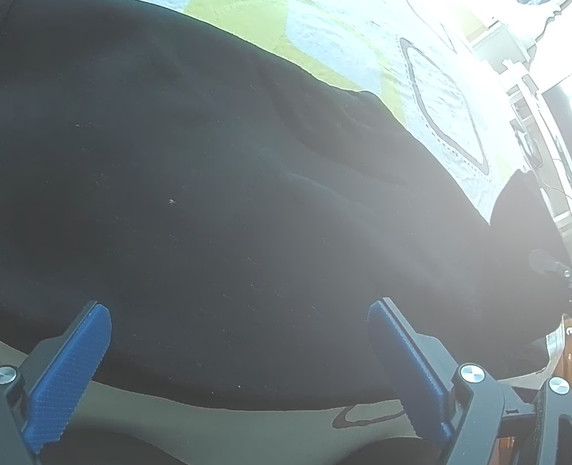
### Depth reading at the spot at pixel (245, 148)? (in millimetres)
around 173 mm

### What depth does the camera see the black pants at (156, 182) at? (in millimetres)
around 136 mm

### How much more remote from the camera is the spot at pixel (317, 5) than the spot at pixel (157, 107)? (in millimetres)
around 203 mm

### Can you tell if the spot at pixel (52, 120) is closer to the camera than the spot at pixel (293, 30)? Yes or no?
yes

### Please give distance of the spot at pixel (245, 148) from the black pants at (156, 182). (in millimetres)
around 55 mm

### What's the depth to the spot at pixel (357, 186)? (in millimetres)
around 233 mm

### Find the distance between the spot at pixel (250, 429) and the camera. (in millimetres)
around 183 mm

